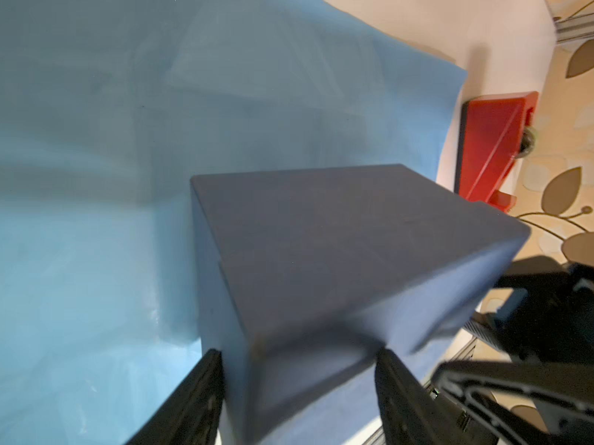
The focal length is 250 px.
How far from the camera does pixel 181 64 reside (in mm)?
132

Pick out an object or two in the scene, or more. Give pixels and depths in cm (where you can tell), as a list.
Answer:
- box [330,238]
- red tape dispenser [493,142]: 31.6 cm
- paper [61,231]: 11.8 cm

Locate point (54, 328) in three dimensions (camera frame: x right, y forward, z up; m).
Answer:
(-0.120, 0.125, -0.049)

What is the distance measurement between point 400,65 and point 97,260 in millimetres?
278

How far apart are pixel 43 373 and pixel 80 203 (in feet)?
0.28

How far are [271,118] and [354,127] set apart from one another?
85 millimetres

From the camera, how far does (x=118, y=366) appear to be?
5.81 inches

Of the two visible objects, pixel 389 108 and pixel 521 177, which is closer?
pixel 389 108

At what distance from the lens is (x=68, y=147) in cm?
11.3

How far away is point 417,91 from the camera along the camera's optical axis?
0.858 ft

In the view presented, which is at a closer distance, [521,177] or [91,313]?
[91,313]

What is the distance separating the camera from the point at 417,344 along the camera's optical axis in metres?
0.12

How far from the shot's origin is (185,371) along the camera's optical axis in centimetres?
17.5

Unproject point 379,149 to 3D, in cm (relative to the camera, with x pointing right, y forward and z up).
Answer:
(8.3, 24.6, 6.8)

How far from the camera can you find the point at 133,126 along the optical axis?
0.12 m

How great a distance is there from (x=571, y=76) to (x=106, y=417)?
3.074 ft

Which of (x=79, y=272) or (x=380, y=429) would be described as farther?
(x=380, y=429)

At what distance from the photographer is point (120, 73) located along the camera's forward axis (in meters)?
0.12
